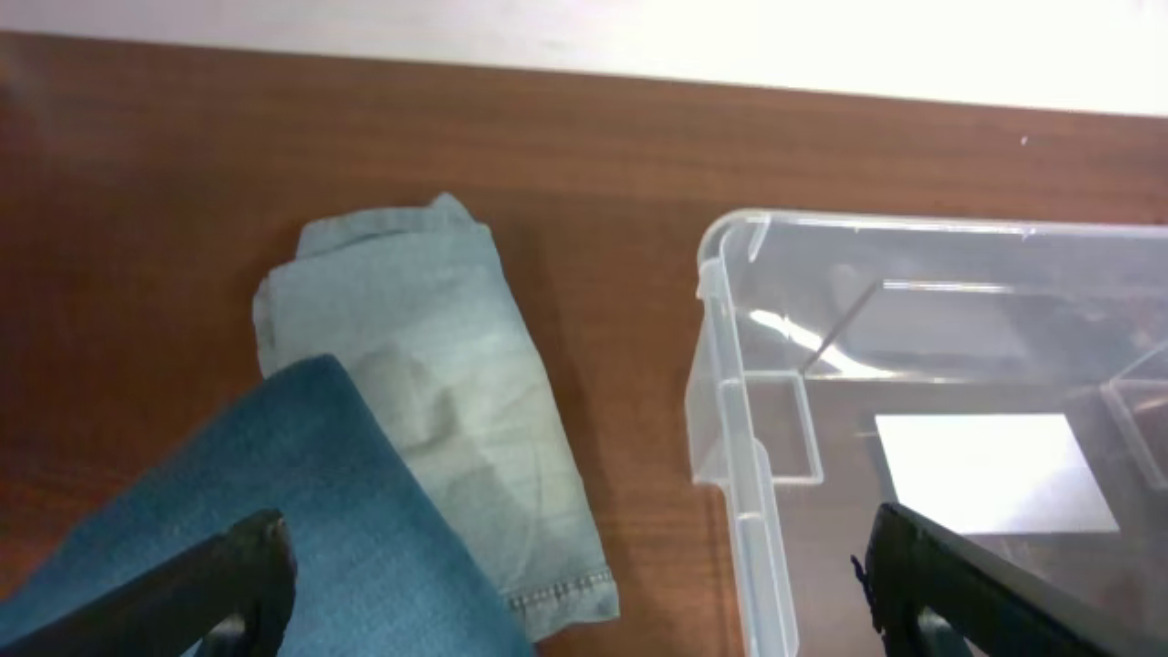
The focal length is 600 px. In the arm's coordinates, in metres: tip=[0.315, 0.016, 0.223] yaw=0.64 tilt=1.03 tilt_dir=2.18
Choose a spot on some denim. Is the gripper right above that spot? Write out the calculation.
Denim: at (294, 455)
Where the gripper would land: (560, 654)
Offset right in the image ≈ -0.112 m
Offset up in the image ≈ 0.064 m
Image right, in the arm's axes = (cos(yaw), sin(yaw)) = (cos(0.64), sin(0.64)) = (0.802, 0.597)
Image up, in the arm's axes = (-sin(yaw), cos(yaw)) = (-0.597, 0.802)
Move = offset right · image right + offset up · image up = -0.112 · (0.802, 0.597) + 0.064 · (-0.597, 0.802) = (-0.128, -0.016) m
Target = tip + move = (0.315, 0.016) + (-0.128, -0.016) = (0.187, 0.000) m
Length of the move = √((-0.128)² + (-0.016)²) = 0.129 m
Lined up (within 0.02 m)? 0.129 ≥ 0.02, so no
